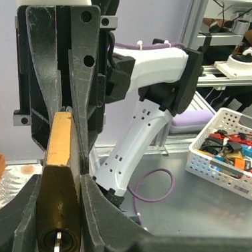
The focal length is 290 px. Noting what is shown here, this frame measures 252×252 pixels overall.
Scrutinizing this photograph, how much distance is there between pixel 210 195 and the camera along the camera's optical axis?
32.35 inches

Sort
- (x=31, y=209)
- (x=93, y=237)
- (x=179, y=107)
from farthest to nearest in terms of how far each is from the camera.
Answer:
(x=179, y=107) > (x=31, y=209) > (x=93, y=237)

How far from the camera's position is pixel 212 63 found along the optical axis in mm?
1513

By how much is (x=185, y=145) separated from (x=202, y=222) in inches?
11.88

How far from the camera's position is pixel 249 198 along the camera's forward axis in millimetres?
823

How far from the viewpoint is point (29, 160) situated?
87.3cm

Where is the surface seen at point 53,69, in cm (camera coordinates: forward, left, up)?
(19.3, 4.9, 3.8)

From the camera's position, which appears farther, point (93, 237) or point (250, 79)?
point (250, 79)

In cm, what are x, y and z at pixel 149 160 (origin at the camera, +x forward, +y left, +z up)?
(90.1, -6.7, -10.4)

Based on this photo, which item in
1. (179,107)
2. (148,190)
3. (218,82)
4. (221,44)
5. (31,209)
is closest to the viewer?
(31,209)

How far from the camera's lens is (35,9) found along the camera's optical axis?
7.68 inches

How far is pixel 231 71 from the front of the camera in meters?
1.411

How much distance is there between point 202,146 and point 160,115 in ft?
1.360

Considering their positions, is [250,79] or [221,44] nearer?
[221,44]

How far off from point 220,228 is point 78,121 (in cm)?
65.8

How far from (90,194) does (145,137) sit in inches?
18.45

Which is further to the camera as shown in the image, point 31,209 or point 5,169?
point 5,169

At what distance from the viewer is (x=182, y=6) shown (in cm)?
76.2

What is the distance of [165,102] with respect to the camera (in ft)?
1.864

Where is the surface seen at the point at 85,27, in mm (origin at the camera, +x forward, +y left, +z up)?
(203, 29, 69)

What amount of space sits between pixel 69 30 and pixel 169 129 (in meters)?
0.761

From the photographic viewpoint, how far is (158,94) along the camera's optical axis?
57.4 cm

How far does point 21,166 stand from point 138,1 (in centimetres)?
52.8
